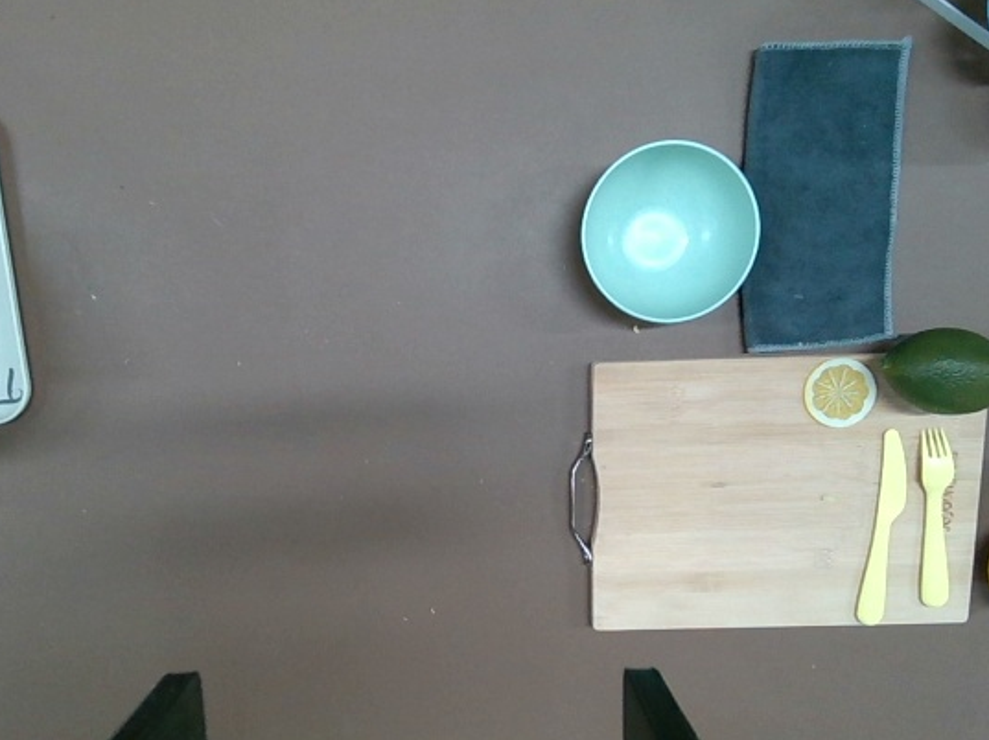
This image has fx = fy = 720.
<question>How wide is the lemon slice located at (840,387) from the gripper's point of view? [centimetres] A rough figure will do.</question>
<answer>6</answer>
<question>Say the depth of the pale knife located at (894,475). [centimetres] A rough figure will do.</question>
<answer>60</answer>
